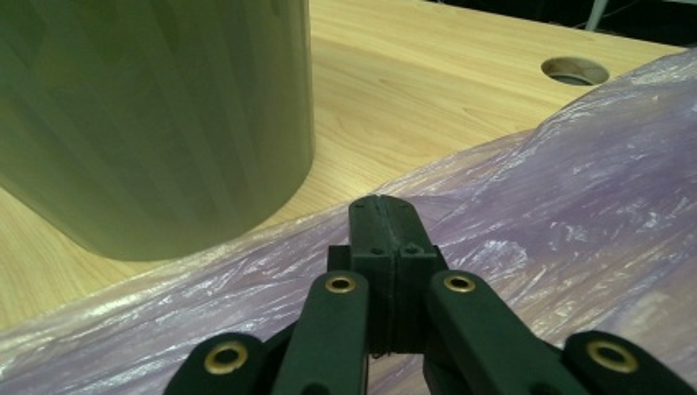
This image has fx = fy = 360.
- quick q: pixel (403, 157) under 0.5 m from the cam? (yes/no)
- Yes.
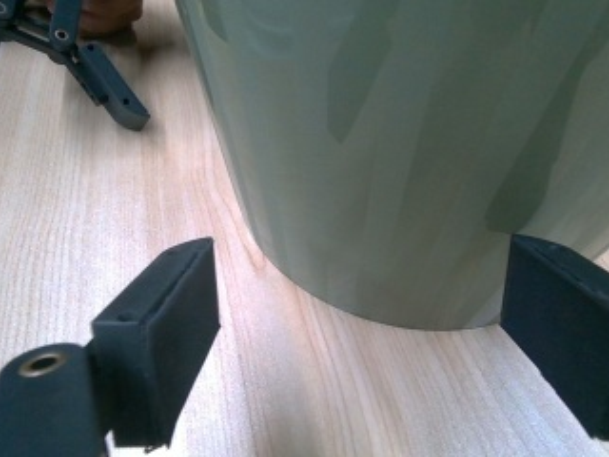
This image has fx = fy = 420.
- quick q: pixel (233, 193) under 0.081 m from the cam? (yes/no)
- No.
